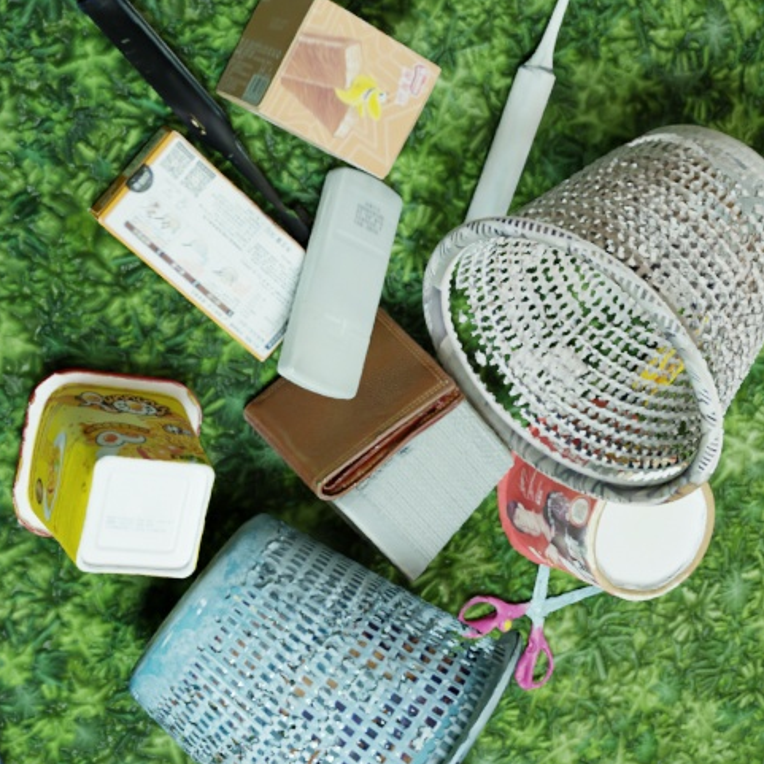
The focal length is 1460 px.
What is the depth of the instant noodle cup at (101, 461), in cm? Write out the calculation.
Edge pixels: (109, 373), (109, 573)
True size across the line of sight ≈ 12.7 cm
Apparent size = 573 - 373 = 200 px
Depth = focal length * true size / apparent size = 1460 * 12.7 / 200 = 92.7 cm
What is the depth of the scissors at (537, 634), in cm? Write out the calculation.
Edge pixels: (588, 586), (525, 690)
True size across the line of sight ≈ 9.6 cm
Apparent size = sqrt((588 - 525)^2 + (690 - 586)^2) = 122 px
Depth = focal length * true size / apparent size = 1460 * 9.6 / 122 = 114.9 cm
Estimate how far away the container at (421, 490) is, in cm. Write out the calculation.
Edge pixels: (372, 543), (498, 437)
True size across the line of sight ≈ 11.6 cm
Apparent size = sqrt((498 - 372)^2 + (543 - 437)^2) = 165 px
Depth = focal length * true size / apparent size = 1460 * 11.6 / 165 = 102.6 cm
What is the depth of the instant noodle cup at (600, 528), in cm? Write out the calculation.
Edge pixels: (496, 500), (712, 534)
True size across the line of sight ≈ 16.2 cm
Apparent size = sqrt((712 - 496)^2 + (534 - 500)^2) = 219 px
Depth = focal length * true size / apparent size = 1460 * 16.2 / 219 = 108.0 cm
